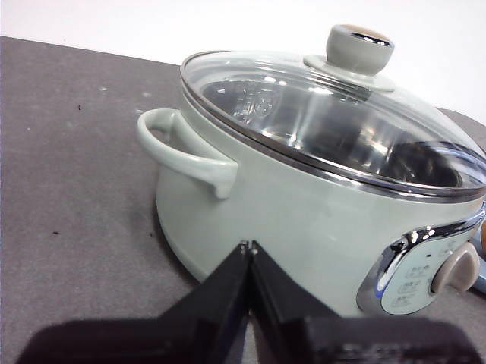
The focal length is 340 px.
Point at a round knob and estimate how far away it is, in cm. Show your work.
Position in the image: (358, 49)
Edges: (328, 39), (387, 60)
Apparent span = √((387 − 328)² + (60 − 39)²) = 63 px
Physical span ≈ 4.2 cm
Distance from the camera = focal length × physical span ÷ apparent span = 340 × 4.2 ÷ 63 = 22.7 cm
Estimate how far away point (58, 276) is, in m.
0.245
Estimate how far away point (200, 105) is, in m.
0.206
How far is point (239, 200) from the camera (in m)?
0.197
